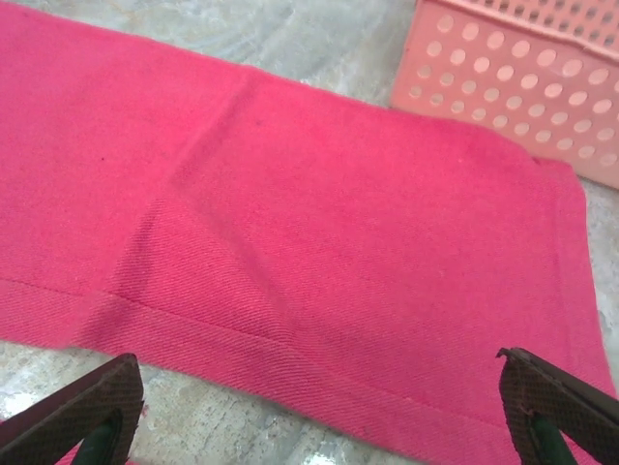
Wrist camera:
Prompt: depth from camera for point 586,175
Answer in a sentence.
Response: Point 586,175 appears at a camera distance of 0.262 metres.

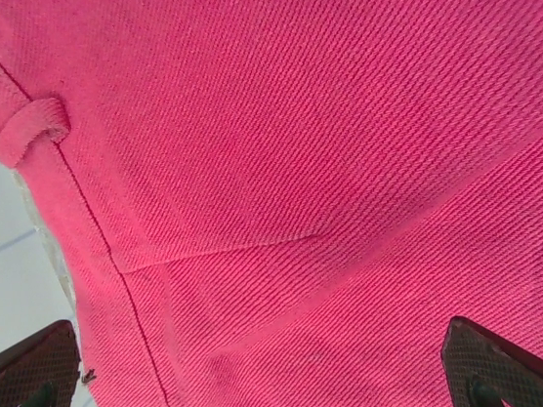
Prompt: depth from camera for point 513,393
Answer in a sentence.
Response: Point 513,393 appears at a camera distance of 0.071 metres.

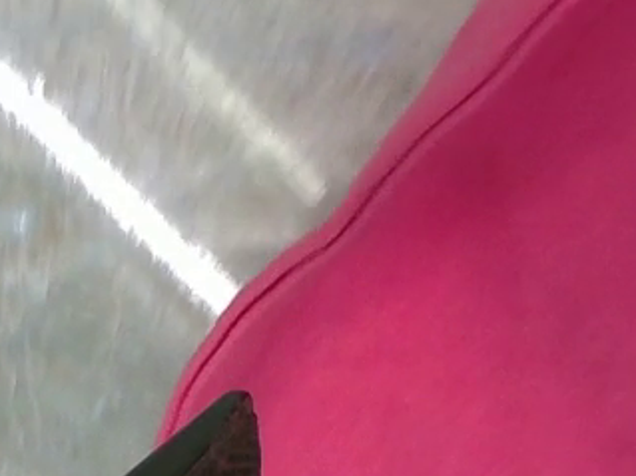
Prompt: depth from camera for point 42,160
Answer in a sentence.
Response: Point 42,160 appears at a camera distance of 0.167 metres.

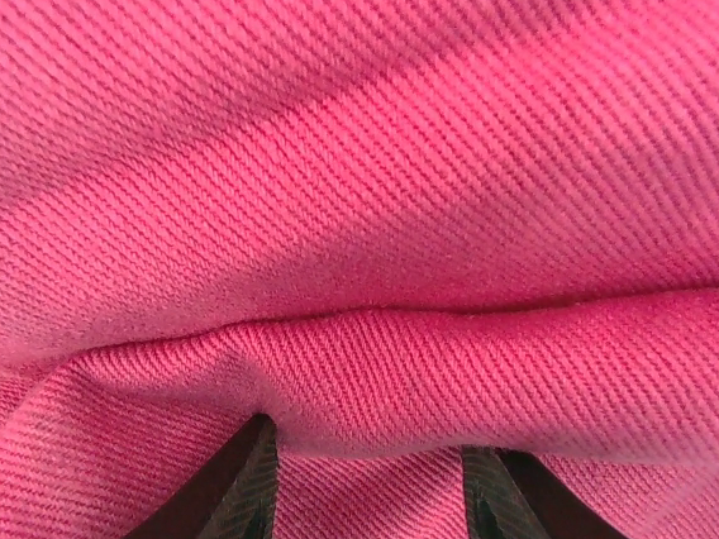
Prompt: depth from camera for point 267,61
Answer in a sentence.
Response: Point 267,61 appears at a camera distance of 0.065 metres.

